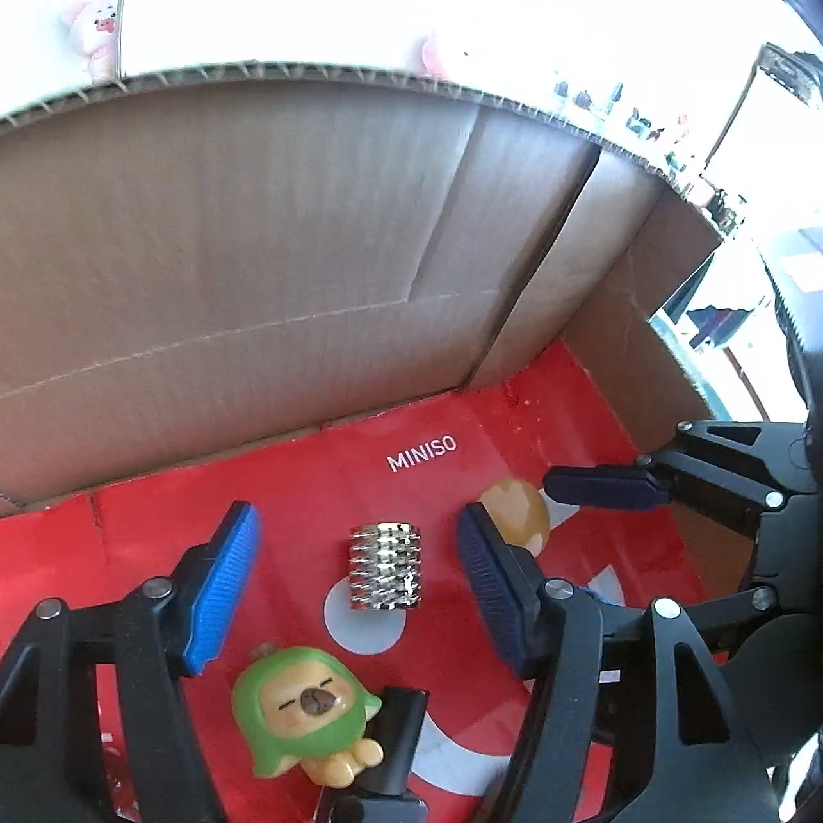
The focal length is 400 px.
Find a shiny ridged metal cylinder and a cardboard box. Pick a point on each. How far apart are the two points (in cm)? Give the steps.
Shiny ridged metal cylinder: at (382, 566), depth ≈ 12.0 cm
Cardboard box: at (166, 255), depth ≈ 7.0 cm
Gap in the image plane ≈ 9.5 cm
Depth gap = 12.0 - 7.0 = 5.0 cm
Straight-line distance = sqrt(gap in the image plane^2 + depth gap^2) = sqrt(9.5^2 + 5.0^2) = 10.7 cm
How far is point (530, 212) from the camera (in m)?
0.100
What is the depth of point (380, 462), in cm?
16.5
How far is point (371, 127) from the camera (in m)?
0.063
